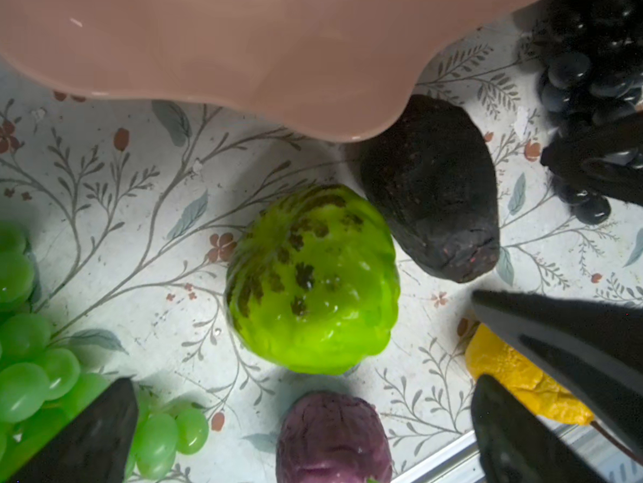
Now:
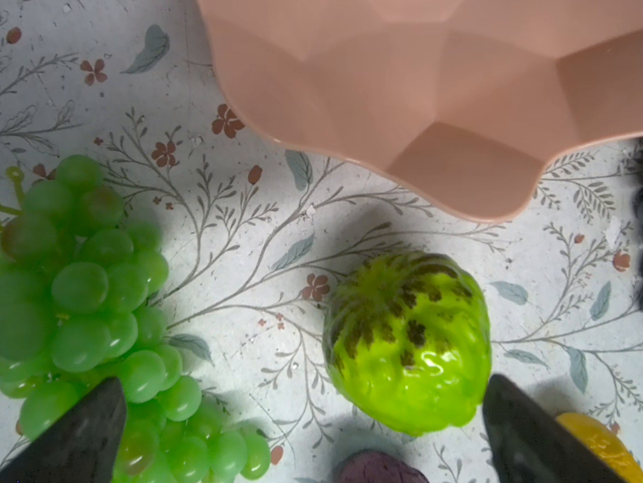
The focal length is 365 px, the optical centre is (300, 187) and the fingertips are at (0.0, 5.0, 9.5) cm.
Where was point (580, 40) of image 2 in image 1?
out of view
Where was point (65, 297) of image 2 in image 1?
out of view
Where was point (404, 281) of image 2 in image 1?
[292, 222]
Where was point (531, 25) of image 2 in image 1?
out of view
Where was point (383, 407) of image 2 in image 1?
[287, 357]
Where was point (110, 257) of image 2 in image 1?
out of view
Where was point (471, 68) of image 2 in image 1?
out of view
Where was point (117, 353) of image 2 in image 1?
out of view
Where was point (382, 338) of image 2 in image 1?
[271, 289]
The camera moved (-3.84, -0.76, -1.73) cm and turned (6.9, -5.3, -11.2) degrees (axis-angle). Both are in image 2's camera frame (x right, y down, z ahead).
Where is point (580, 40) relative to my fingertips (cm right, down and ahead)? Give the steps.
Match in image 1: out of view, so can't triangulate
Depth ≈ 16.7 cm
Right of the camera ≈ 12.8 cm
Down from the camera ≈ -6.3 cm
Offset = (right, down, depth) - fingertips = (12.8, -6.3, 16.7) - (0.0, 5.0, 9.5) = (12.8, -11.3, 7.2) cm
Is that point where the fingertips would close? no
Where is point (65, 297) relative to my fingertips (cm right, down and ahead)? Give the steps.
Match in image 1: out of view, so can't triangulate
Depth ≈ 12.6 cm
Right of the camera ≈ -8.2 cm
Down from the camera ≈ 3.6 cm
Offset = (right, down, depth) - fingertips = (-8.2, 3.6, 12.6) - (0.0, 5.0, 9.5) = (-8.2, -1.4, 3.1) cm
Is that point where the fingertips would close? no
